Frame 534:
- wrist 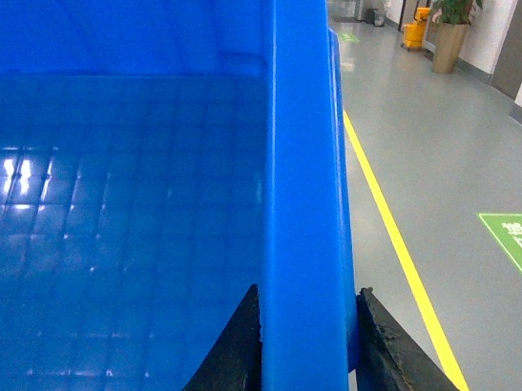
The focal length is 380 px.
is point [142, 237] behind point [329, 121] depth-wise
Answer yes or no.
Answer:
yes
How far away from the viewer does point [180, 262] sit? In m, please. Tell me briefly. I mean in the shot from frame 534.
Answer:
About 0.233 m.
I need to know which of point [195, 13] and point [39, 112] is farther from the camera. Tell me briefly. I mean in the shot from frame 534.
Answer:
Point [39, 112], I'd say.
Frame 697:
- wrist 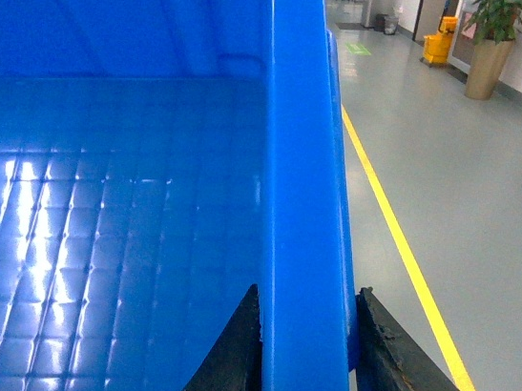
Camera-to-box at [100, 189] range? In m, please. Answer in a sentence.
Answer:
The camera is 0.258 m from the box at [100, 189].
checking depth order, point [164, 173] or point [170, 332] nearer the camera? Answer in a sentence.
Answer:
That's point [170, 332].
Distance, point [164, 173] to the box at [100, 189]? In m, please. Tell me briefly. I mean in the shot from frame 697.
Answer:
Estimated: 0.043 m.
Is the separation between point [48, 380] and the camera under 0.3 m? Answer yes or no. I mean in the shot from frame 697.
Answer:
yes
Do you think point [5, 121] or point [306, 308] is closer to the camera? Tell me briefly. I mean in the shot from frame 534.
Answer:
Closer: point [306, 308]
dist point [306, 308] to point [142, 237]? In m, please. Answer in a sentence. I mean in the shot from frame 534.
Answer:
I'd say 0.186 m.
